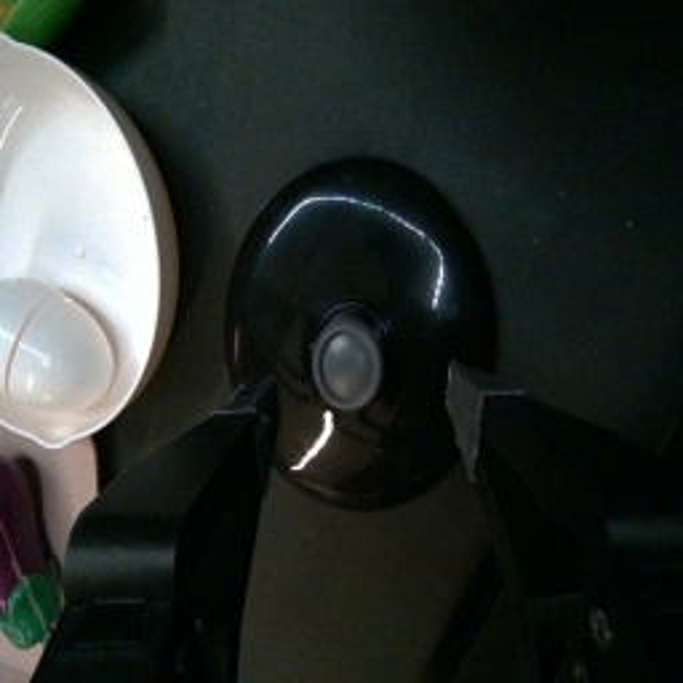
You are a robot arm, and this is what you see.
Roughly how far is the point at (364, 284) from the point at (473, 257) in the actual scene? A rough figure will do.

Approx. 4cm.

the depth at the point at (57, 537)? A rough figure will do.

Approx. 22cm.

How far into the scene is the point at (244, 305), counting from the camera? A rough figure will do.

Approx. 17cm.

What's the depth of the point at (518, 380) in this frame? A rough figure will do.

Approx. 17cm.

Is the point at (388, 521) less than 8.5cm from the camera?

No.

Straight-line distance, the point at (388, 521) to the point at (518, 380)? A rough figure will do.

Approx. 7cm.

